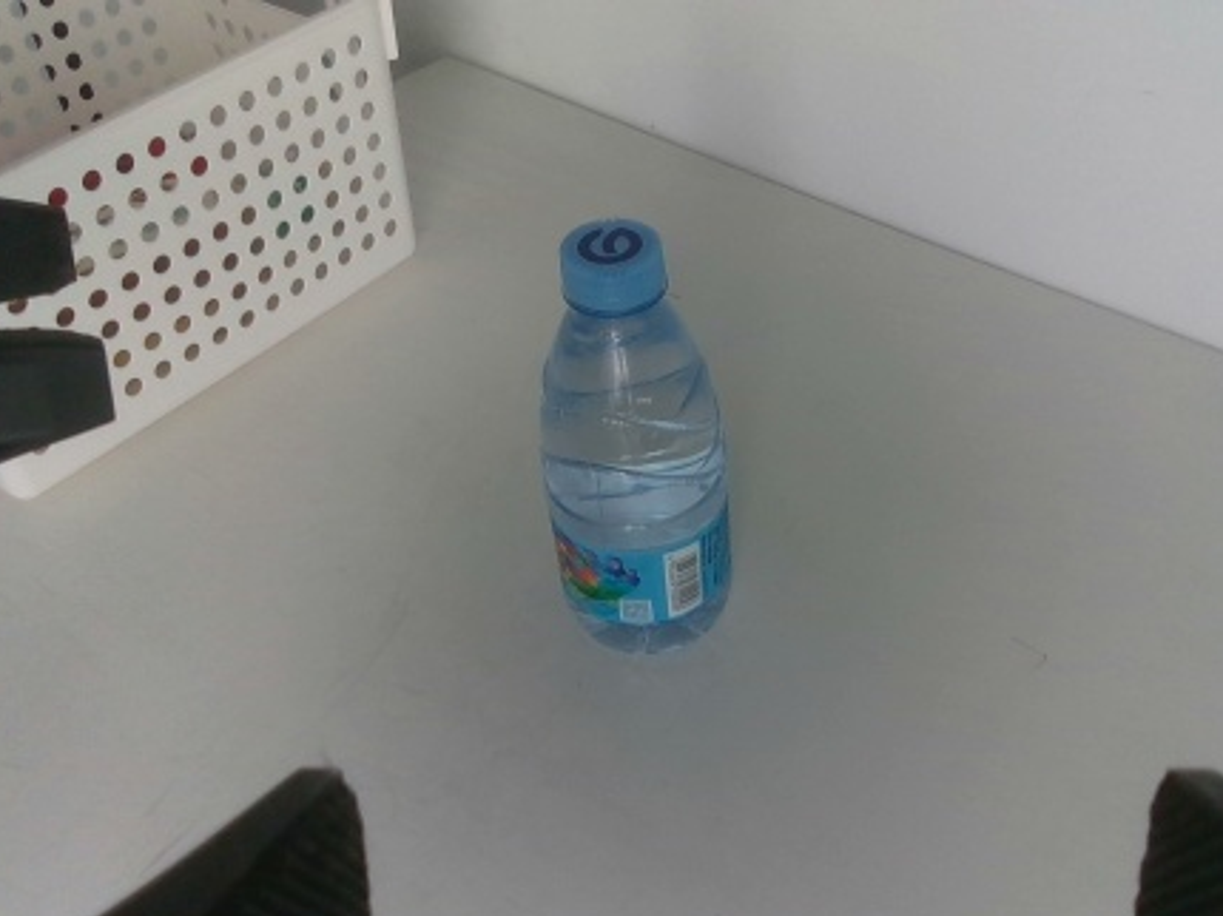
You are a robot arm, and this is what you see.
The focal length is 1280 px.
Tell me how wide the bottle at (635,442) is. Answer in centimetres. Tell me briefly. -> The bottle at (635,442) measures 5.8 centimetres across.
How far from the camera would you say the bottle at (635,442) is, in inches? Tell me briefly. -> The camera is separated from the bottle at (635,442) by 16.2 inches.
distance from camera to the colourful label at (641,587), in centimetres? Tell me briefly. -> The depth of the colourful label at (641,587) is 44.8 centimetres.
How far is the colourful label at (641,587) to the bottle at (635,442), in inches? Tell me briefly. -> The colourful label at (641,587) and the bottle at (635,442) are 2.4 inches apart.
